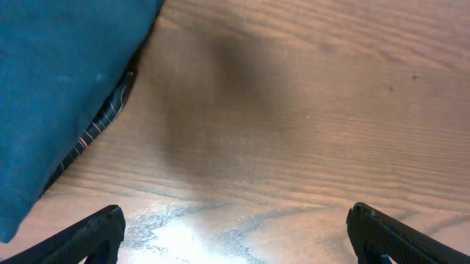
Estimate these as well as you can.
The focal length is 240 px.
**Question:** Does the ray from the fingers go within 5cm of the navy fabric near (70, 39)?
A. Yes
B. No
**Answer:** B

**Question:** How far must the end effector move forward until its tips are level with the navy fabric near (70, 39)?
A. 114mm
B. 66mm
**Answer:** A

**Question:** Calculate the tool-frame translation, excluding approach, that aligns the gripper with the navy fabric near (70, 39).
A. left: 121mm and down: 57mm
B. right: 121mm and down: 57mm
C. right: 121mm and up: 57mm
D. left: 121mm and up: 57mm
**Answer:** D

